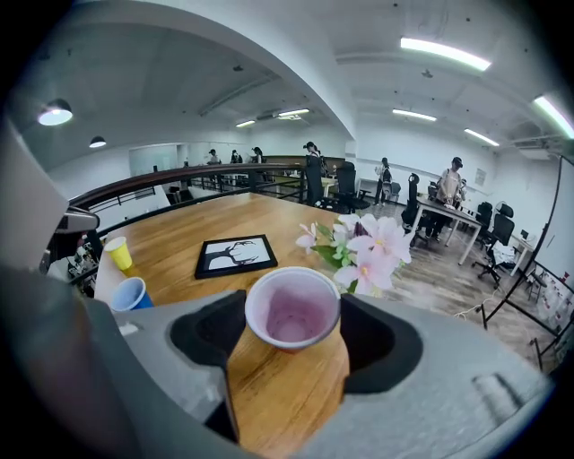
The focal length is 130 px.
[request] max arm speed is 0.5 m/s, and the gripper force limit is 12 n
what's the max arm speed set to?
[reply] 0.5 m/s
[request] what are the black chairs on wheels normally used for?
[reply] sitting at a desk
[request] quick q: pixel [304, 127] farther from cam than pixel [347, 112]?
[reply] yes
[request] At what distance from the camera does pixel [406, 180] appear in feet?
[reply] 12.2 feet
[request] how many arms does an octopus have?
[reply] eight arms
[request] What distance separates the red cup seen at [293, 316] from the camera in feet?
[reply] 0.4 feet
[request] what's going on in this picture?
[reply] a gripper is holding a small cup over a wooden table in a big open office, with flowers, a framed picture and other cups nearby and a few people in the background.
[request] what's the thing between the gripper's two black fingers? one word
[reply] cup
